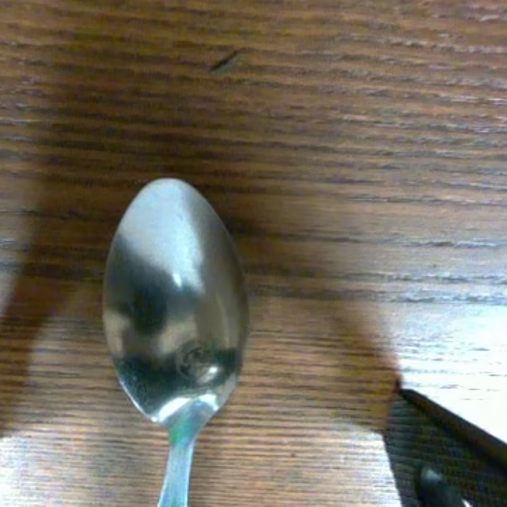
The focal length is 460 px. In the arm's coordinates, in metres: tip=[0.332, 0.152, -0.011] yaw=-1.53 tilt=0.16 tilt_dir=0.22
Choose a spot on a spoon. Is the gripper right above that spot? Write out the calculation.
Spoon: at (173, 324)
Going straight down, the gripper lands at: (189, 416)
Offset right in the image: about -0.002 m
Offset up in the image: about 0.027 m
Image right, in the arm's axes = (cos(yaw), sin(yaw)) = (cos(-1.53), sin(-1.53)) = (0.041, -0.999)
Image up, in the arm's axes = (-sin(yaw), cos(yaw)) = (0.999, 0.041)
Move = offset right * image right + offset up * image up = -0.002 * (0.041, -0.999) + 0.027 * (0.999, 0.041) = (0.027, 0.003) m
Goal = tip + move = (0.332, 0.152) + (0.027, 0.003) = (0.359, 0.155) m
Length of the move = sqrt(0.027^2 + 0.003^2) = 0.027 m
Lined up (within 0.02 m)? 0.027 >= 0.02, so no
